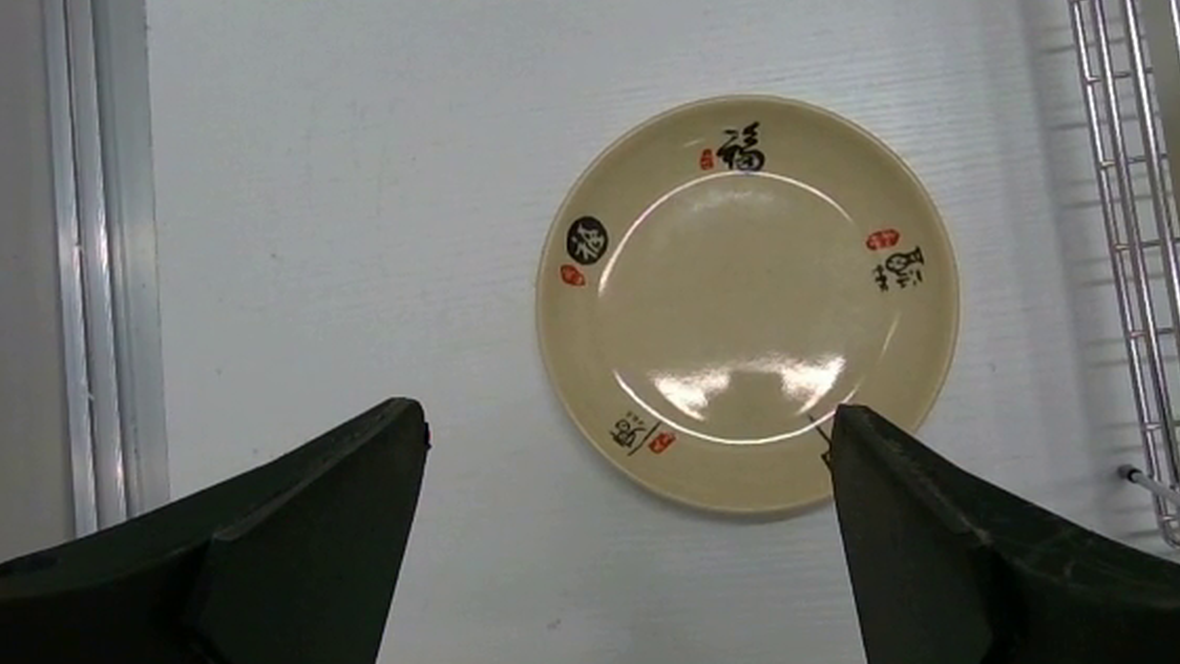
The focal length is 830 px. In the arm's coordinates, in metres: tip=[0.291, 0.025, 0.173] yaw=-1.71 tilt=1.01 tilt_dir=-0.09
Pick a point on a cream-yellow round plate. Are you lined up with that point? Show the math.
Cream-yellow round plate: at (748, 270)
Where the gripper would land if lowered straight down: (676, 427)
Offset right in the picture ≈ 0.027 m
Offset up in the picture ≈ 0.058 m
Picture right, in the arm's axes = (cos(yaw), sin(yaw)) = (cos(-1.71), sin(-1.71)) = (-0.139, -0.990)
Picture up, in the arm's axes = (-sin(yaw), cos(yaw)) = (0.990, -0.139)
Move = offset right × picture right + offset up × picture up = 0.027 × (-0.139, -0.990) + 0.058 × (0.990, -0.139) = (0.054, -0.035) m
Goal = tip + move = (0.291, 0.025) + (0.054, -0.035) = (0.345, -0.010) m
Distance to move = √(0.054² + (-0.035)²) = 0.064 m
Lined up (within 0.02 m)? 0.064 ≥ 0.02, so no
